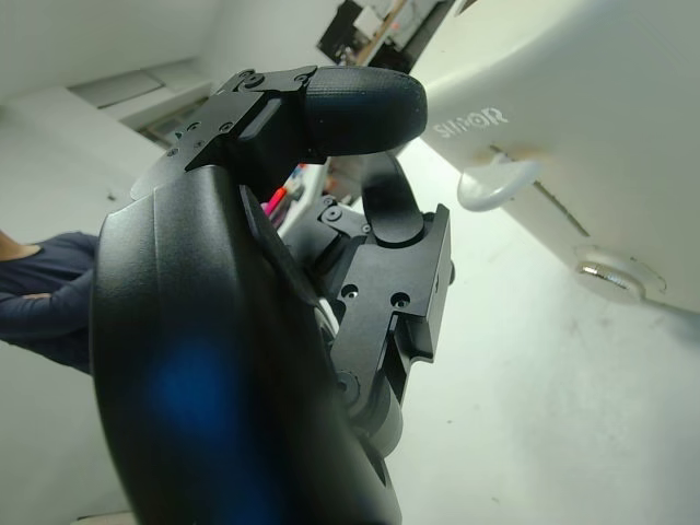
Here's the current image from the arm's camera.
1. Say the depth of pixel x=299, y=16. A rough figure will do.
That's 359 cm.
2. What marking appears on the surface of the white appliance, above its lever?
The lettering "SUPOR"
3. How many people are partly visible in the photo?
One person
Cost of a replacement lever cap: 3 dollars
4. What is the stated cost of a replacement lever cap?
3 dollars
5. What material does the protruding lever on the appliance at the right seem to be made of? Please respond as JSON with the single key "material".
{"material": "plastic"}
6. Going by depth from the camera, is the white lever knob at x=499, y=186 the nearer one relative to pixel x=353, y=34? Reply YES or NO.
YES
